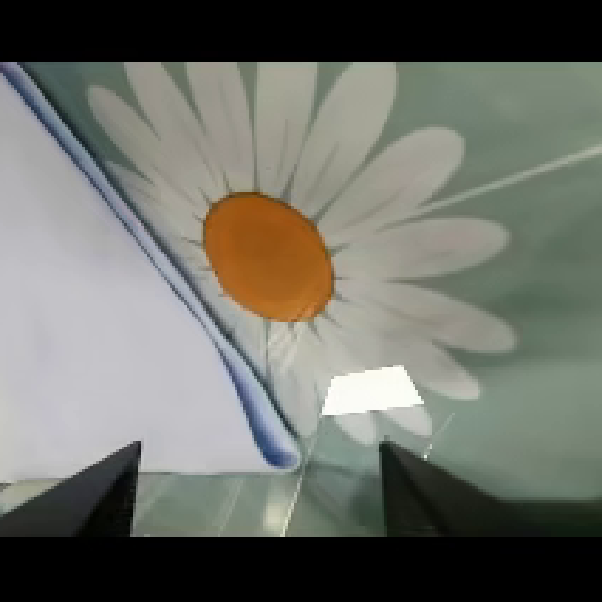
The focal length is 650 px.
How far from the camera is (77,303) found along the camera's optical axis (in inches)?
9.03

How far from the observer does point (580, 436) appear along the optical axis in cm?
16.0

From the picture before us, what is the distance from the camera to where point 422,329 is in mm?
163

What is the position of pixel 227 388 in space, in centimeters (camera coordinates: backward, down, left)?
(-21.4, 2.9, 2.4)

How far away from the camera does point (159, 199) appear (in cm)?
18.4

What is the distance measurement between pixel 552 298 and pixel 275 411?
97 millimetres

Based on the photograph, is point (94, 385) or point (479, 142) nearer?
point (479, 142)

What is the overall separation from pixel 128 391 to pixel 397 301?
0.126 metres

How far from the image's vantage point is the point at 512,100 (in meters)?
0.127

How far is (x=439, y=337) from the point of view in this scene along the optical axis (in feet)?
0.531

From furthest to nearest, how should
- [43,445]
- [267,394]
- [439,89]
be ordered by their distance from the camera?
[43,445]
[267,394]
[439,89]

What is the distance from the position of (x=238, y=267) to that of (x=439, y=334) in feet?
0.189

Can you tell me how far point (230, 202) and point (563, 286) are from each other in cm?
8.3

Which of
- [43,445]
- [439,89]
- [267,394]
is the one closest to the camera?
[439,89]

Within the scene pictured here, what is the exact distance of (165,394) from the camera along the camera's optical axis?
0.764 feet

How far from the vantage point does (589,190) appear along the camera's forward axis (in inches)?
5.04

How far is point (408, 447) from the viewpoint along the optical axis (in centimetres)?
19.1

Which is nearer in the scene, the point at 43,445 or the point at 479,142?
the point at 479,142

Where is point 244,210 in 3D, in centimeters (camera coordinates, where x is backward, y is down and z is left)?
(-17.0, -2.4, 1.5)

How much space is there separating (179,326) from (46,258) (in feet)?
0.188

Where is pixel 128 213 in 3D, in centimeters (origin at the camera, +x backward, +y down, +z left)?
(-19.3, -2.6, 5.2)

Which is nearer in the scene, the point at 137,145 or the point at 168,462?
the point at 137,145

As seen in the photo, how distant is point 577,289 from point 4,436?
0.286m
